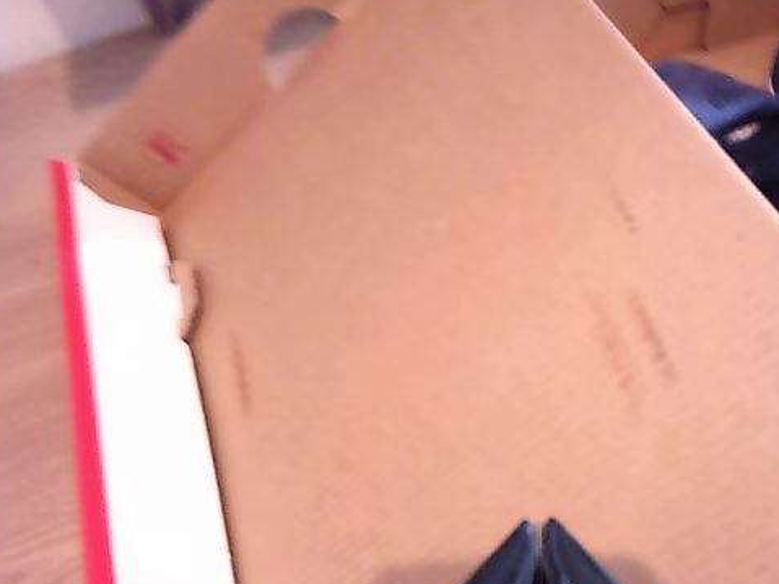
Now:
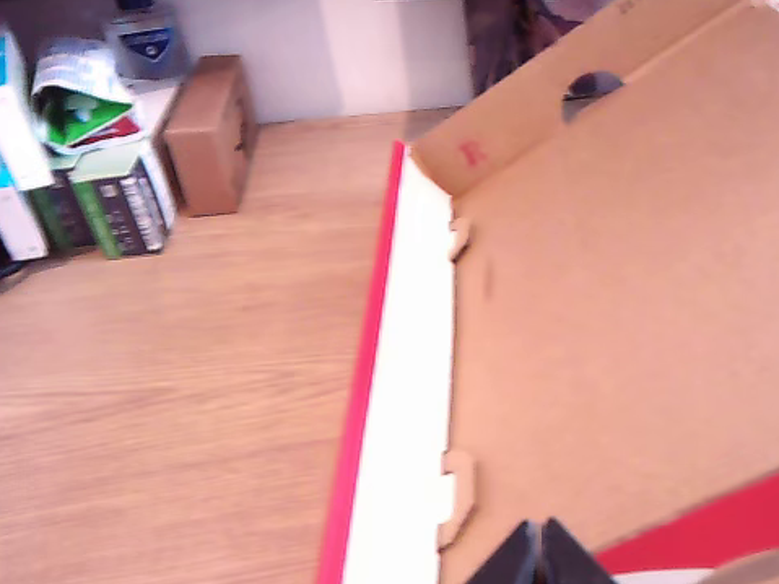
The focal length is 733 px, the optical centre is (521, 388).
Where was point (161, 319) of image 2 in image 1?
out of view
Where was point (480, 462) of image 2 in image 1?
out of view
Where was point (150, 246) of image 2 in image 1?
out of view
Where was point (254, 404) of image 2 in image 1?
out of view
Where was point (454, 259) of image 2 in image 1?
[187, 337]
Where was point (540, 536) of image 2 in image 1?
on the gripper
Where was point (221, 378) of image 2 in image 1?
out of view
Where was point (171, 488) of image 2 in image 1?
out of view
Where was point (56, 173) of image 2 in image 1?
out of view
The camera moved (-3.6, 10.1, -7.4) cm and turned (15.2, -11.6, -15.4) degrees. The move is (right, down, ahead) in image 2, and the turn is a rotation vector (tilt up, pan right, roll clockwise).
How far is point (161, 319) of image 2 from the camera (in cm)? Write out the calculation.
Same point in image 1: out of view, so can't triangulate
Depth by eye ≈ 38.5 cm
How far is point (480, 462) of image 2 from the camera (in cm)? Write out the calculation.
Same point in image 1: out of view, so can't triangulate
Depth by eye ≈ 26.8 cm
